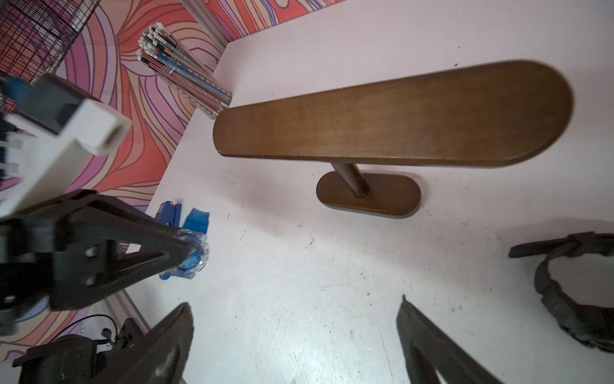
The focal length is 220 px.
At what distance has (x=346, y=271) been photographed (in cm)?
26.0

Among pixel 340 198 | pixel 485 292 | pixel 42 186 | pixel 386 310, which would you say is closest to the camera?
pixel 42 186

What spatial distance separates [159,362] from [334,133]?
0.140 metres

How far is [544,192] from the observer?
0.196m

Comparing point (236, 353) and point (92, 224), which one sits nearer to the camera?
point (92, 224)

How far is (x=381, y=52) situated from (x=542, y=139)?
0.328 metres

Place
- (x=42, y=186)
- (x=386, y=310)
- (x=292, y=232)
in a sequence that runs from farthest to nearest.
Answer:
(x=292, y=232)
(x=386, y=310)
(x=42, y=186)

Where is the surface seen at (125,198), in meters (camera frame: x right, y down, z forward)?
(-0.472, 0.019, 0.595)

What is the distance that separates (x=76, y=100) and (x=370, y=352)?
12.53 inches

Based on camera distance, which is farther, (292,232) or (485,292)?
(292,232)

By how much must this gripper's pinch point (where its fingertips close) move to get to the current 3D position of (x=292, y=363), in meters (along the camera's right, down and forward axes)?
(-0.005, 0.139, 0.159)

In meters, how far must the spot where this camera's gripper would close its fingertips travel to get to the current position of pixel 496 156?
0.113

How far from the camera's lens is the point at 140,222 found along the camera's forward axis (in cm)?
18.7

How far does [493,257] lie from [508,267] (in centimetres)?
1.1

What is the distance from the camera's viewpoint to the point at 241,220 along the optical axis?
1.258 ft

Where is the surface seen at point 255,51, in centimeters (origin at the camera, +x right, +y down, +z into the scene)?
(-10.9, -35.4, 58.1)

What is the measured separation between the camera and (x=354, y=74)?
1.204ft

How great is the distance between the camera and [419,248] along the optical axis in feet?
0.755

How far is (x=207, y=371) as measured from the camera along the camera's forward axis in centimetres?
31.0

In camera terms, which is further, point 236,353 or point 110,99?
point 110,99

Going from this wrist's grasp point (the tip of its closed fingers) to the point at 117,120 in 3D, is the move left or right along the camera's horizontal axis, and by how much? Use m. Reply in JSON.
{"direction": "left", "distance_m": 0.134}

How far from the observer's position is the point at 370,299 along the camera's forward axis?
23.6 cm

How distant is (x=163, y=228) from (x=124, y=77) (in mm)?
569

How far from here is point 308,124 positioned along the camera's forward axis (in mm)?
163

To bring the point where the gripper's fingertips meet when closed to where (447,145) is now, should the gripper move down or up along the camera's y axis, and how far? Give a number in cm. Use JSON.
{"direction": "up", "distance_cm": 7.3}

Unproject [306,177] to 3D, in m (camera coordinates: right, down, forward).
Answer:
(0.016, -0.021, 0.342)

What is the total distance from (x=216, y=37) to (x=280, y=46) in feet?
1.027
